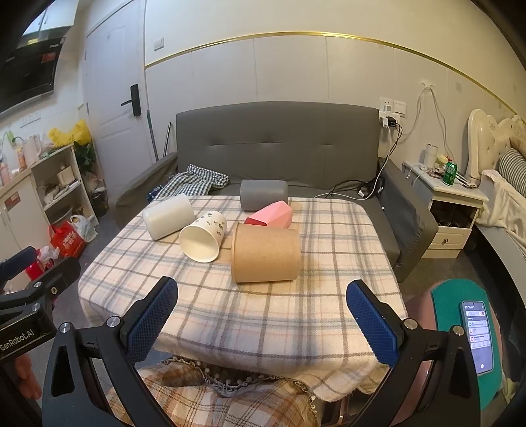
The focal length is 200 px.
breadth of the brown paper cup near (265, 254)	8.5 centimeters.
